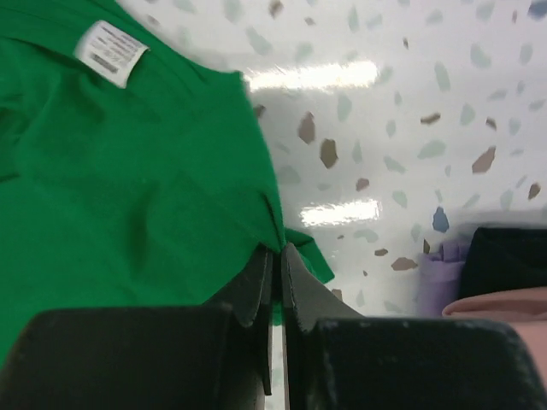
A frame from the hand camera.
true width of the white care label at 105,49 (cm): 3.4
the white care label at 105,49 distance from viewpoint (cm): 20.2
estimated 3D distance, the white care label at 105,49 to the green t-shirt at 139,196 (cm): 9.3
